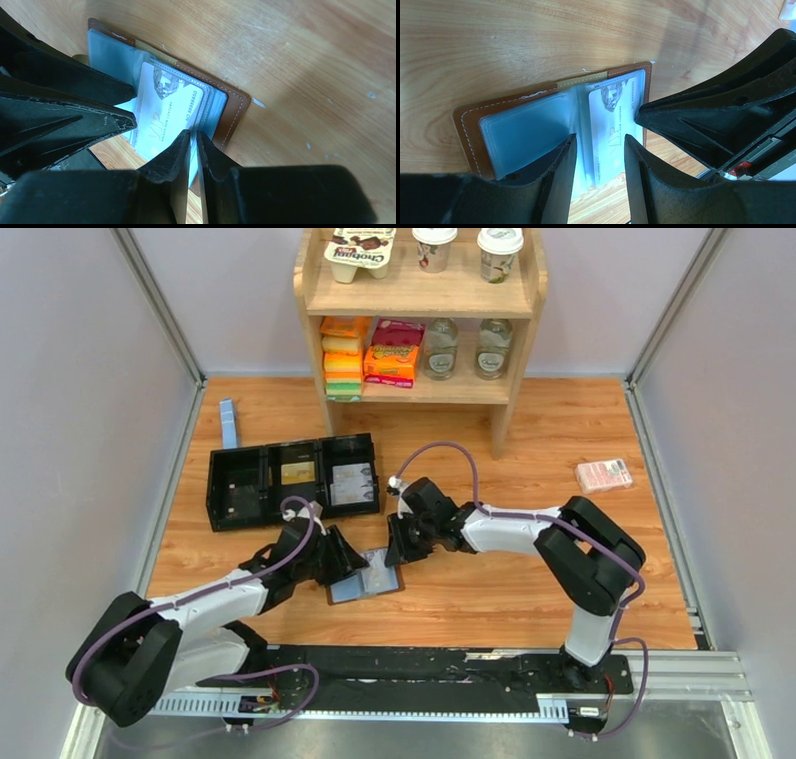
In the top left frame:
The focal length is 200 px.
quick q: the spot at pixel (x=61, y=90) farther from cam than the spot at pixel (x=81, y=123)? Yes.
Distance from the credit card at (x=166, y=110) to the spot at pixel (x=337, y=47)? Reply in plain English. That's roughly 0.114 m.
The credit card at (x=166, y=110) — depth? Reply in plain English. It's roughly 0.157 m from the lens.
From this vantage point, how far off is the spot at pixel (x=218, y=162)? Reply in plain English. The spot at pixel (x=218, y=162) sits about 0.084 m away.
distance from camera to the spot at pixel (x=337, y=47)? Reply in plain English. The camera is 0.094 m from the spot at pixel (x=337, y=47).
From this vantage point, how far off is the spot at pixel (x=169, y=90)? Reply in plain English. I'd estimate 0.149 m.
distance from camera to the spot at pixel (x=382, y=170)? Reply in plain English. Looks like 0.101 m.
